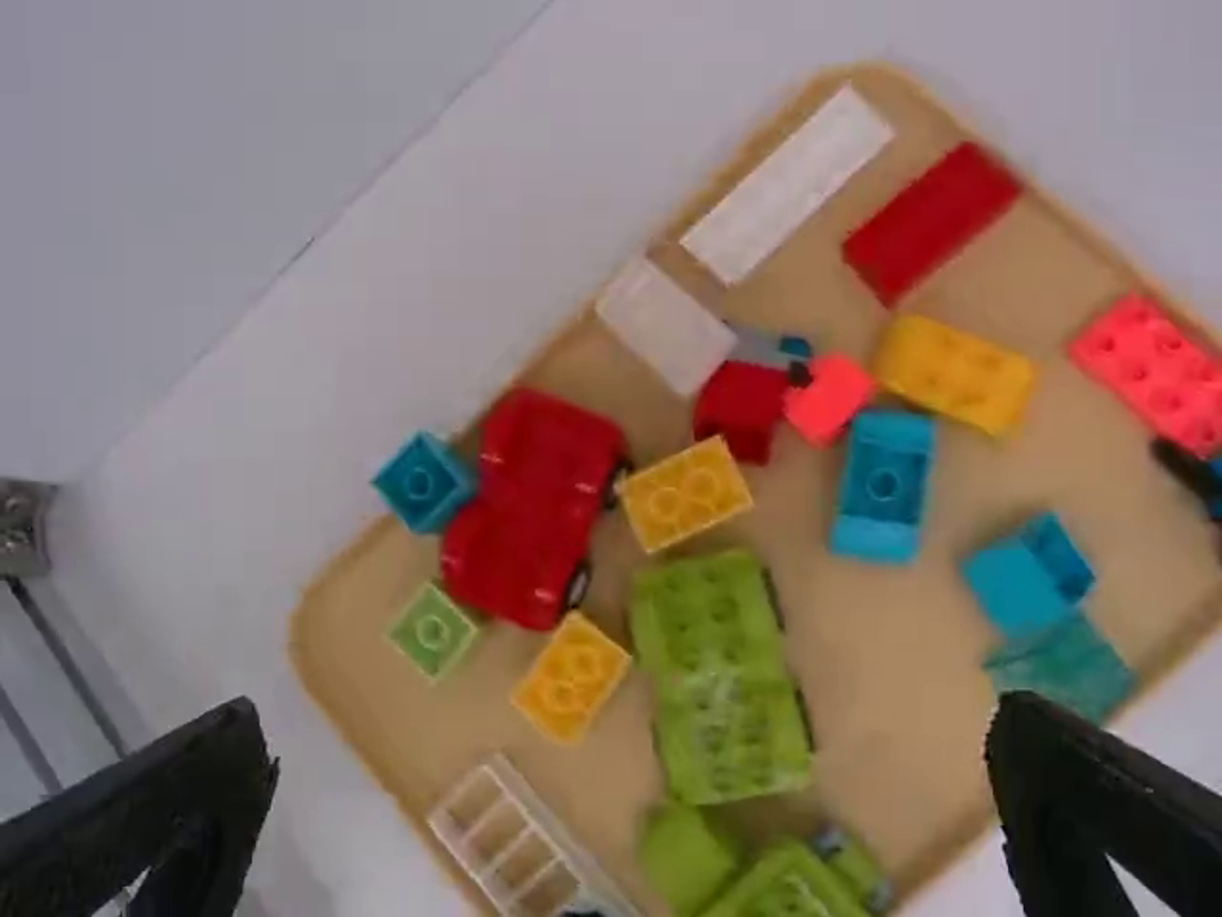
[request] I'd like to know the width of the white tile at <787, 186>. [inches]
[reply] Roughly 1.3 inches.
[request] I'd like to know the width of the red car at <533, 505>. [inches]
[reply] Roughly 2.1 inches.
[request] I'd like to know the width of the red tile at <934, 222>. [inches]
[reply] Roughly 1.3 inches.
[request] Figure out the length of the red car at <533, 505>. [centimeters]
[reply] Roughly 9.7 centimeters.
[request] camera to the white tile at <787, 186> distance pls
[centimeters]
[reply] Roughly 32.3 centimeters.
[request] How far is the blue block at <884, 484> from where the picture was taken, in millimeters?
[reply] Roughly 294 millimeters.
